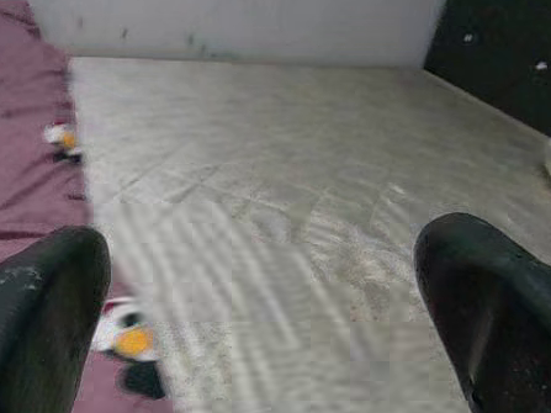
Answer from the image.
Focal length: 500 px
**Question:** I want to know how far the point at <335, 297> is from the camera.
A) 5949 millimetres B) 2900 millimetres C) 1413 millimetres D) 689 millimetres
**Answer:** D

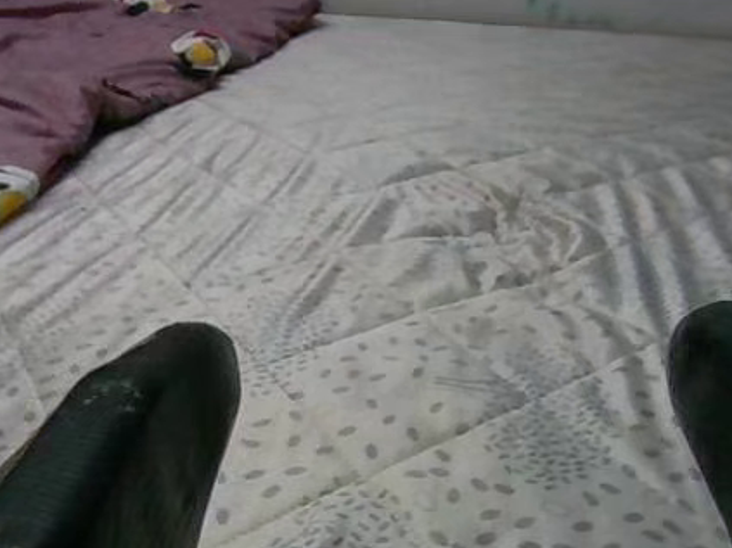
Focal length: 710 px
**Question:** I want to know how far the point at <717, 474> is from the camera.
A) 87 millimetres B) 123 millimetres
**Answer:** A

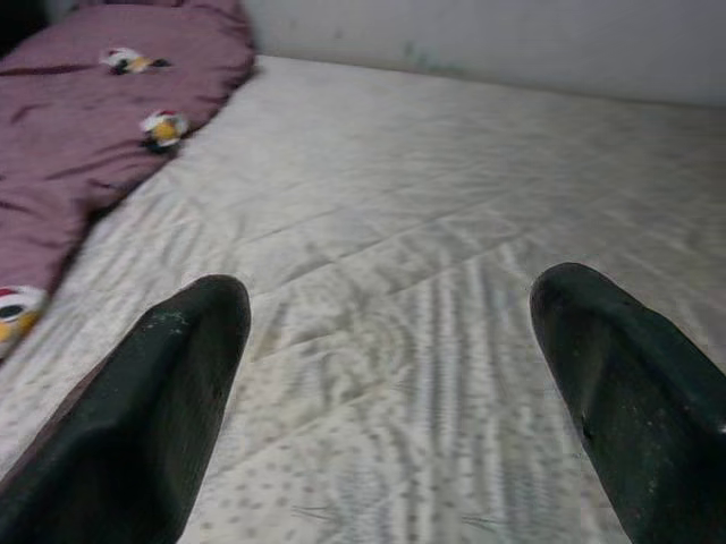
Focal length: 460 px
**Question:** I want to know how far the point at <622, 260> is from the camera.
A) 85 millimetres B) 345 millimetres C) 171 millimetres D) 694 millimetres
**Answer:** D

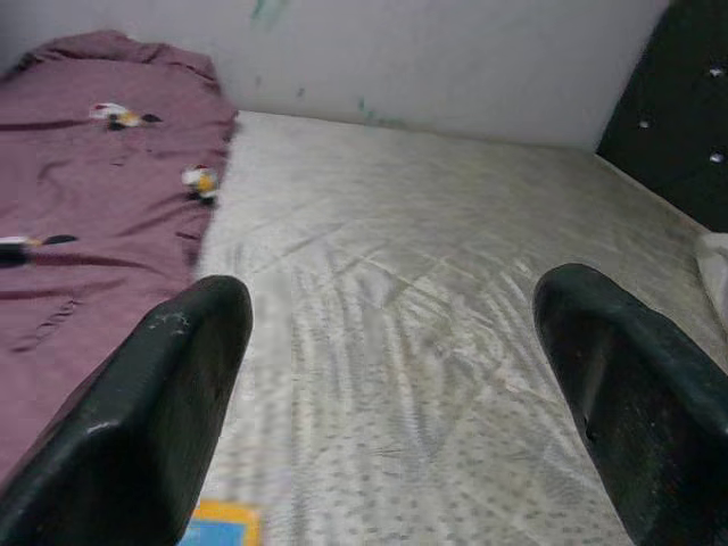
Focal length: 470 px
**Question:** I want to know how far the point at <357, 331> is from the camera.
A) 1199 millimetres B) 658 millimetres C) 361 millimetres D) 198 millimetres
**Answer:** B

